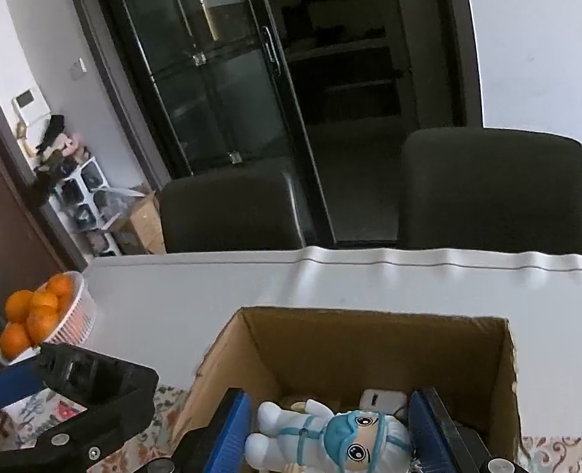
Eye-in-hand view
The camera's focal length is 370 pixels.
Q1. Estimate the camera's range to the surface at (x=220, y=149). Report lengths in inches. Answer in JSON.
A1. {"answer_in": 71}

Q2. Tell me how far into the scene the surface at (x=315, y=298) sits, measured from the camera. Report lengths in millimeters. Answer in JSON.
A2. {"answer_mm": 543}

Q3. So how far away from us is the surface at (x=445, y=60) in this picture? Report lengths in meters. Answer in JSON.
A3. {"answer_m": 1.25}

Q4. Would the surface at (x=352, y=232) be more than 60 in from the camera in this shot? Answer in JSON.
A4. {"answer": true}

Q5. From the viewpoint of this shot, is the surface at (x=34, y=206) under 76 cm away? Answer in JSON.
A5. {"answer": false}

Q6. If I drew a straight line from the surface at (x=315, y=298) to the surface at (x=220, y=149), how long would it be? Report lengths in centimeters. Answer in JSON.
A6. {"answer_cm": 141}

